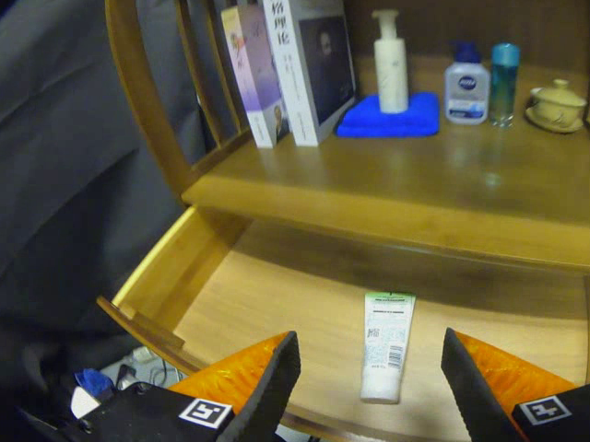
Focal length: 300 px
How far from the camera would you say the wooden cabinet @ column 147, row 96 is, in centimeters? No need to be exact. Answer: ~30 centimeters
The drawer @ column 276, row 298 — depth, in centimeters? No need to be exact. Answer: ~36 centimeters
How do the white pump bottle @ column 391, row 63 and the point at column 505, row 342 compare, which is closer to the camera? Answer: the point at column 505, row 342
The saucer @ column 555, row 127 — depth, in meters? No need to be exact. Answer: ~0.28 meters
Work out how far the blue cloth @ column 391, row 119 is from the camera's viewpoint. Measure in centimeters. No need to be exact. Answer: ~36 centimeters
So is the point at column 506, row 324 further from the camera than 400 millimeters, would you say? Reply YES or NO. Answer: NO
